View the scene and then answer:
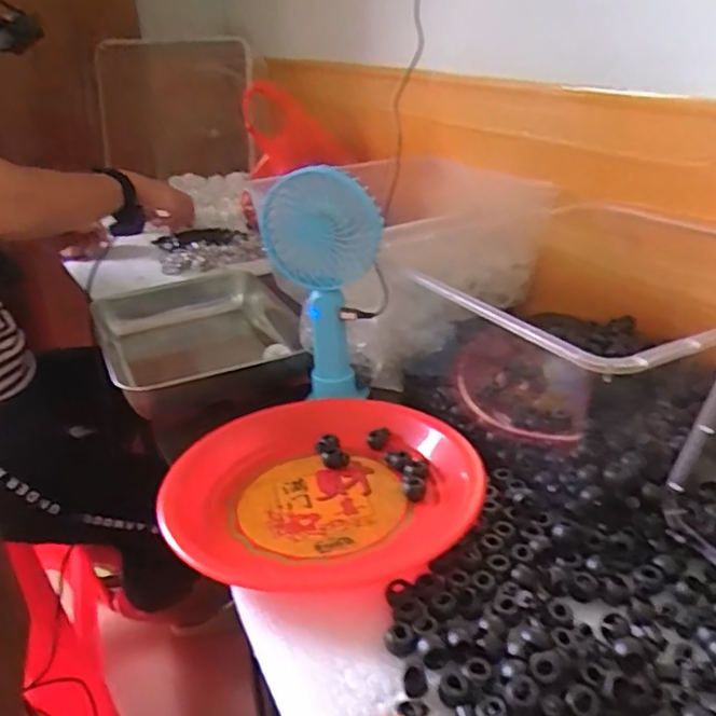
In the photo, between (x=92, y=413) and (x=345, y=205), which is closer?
(x=345, y=205)

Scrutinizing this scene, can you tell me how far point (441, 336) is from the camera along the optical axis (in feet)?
2.145

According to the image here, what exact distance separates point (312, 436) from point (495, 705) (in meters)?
0.282

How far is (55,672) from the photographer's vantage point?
94.1cm

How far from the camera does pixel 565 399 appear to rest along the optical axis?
0.525 metres

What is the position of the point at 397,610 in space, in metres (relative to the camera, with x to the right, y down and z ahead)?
(0.023, 0.149, 0.384)

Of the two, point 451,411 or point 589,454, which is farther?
point 451,411

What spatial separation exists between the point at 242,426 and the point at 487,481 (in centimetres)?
21.9

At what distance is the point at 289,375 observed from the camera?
25.45 inches

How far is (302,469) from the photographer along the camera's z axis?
52.9cm

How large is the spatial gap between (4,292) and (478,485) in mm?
874

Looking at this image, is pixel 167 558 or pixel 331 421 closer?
pixel 331 421

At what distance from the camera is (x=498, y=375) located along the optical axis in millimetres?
586

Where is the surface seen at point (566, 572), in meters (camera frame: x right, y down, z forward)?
(0.130, 0.133, 0.404)

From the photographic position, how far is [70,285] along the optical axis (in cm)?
105.4

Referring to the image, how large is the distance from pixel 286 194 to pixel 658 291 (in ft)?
1.267

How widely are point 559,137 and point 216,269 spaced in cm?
50.5

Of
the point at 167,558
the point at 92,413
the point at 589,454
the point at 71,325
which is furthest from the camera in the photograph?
the point at 92,413

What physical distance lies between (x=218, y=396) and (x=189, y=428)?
0.041 meters

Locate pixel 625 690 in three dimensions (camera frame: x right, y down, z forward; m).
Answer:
(0.133, 0.165, 0.322)

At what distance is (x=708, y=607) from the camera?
37.9 cm

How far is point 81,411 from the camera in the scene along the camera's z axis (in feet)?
4.278

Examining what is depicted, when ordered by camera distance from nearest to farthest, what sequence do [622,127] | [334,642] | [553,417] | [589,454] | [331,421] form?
[334,642] → [589,454] → [553,417] → [331,421] → [622,127]
